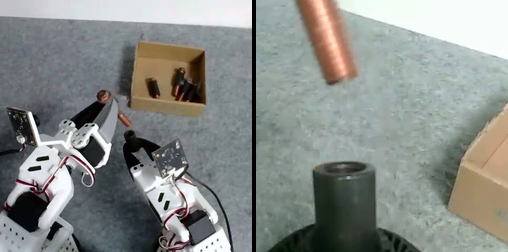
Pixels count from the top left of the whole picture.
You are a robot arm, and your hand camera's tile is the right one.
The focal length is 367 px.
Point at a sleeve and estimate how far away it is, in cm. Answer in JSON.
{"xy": [344, 214], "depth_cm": 10.8}
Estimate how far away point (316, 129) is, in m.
0.341
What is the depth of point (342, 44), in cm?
7.8
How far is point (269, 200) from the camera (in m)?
0.278
